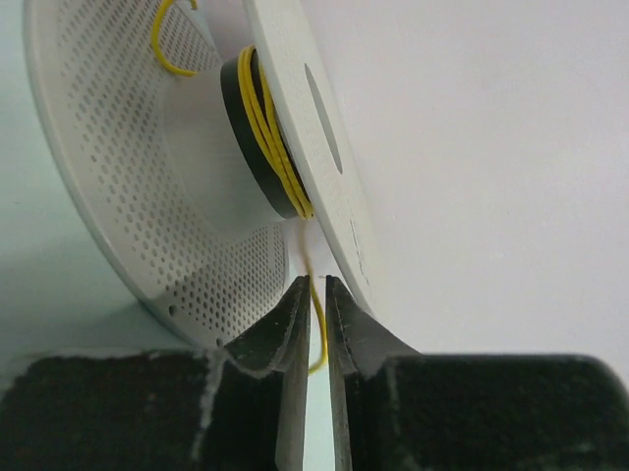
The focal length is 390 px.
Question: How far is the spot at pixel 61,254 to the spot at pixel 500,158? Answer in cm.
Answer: 27.1 centimeters.

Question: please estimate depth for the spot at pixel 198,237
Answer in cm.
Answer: 17.7 centimeters.

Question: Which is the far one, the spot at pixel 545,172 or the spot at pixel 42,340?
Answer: The spot at pixel 545,172.

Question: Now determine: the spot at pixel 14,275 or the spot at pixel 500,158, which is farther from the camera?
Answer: The spot at pixel 500,158.

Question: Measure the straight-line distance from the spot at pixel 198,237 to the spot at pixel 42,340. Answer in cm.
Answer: 9.0 centimeters.

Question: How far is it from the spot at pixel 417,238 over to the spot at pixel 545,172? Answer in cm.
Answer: 10.2 centimeters.

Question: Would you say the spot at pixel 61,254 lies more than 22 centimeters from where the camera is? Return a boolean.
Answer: False

